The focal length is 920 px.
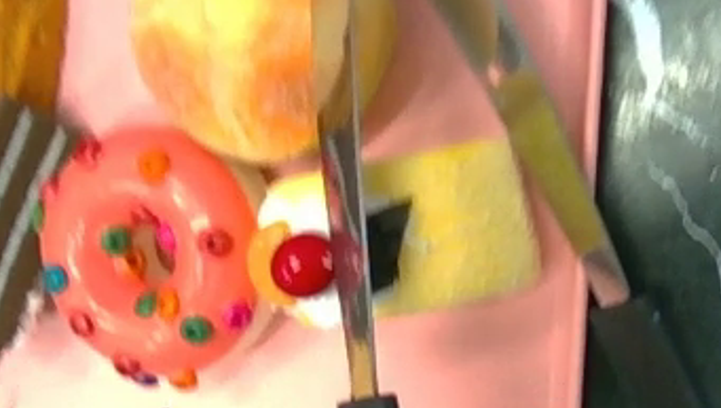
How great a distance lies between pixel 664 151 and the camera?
0.216 m

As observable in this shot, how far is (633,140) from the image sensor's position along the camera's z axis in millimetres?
218

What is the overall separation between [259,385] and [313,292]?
0.269 ft

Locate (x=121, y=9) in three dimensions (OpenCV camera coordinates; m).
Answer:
(-0.066, -0.053, 0.266)

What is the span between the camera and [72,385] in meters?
0.284

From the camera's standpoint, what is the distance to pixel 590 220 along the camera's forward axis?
0.685ft

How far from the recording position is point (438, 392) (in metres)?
0.237

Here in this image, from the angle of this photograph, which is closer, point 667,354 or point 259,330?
point 667,354

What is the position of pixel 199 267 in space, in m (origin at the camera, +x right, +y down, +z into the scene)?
(-0.040, 0.016, 0.228)

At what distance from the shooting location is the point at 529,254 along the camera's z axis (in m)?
0.197

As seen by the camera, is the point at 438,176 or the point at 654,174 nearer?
the point at 438,176

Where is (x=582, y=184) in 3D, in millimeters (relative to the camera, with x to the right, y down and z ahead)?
(51, -4, 209)

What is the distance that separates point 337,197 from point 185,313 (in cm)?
6.9

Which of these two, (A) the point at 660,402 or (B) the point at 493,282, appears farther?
(A) the point at 660,402

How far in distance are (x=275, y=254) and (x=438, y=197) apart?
35mm

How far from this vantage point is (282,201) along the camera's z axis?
19.9cm

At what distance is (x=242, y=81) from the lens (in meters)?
0.216

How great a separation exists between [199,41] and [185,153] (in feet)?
0.096

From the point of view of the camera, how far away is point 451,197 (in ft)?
0.618

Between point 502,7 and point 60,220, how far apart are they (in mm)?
125

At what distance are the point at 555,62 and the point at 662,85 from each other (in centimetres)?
2.5

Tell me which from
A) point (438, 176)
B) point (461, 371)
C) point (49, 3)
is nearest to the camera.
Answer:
point (438, 176)

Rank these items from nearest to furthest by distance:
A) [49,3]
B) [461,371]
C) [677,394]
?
[677,394], [461,371], [49,3]
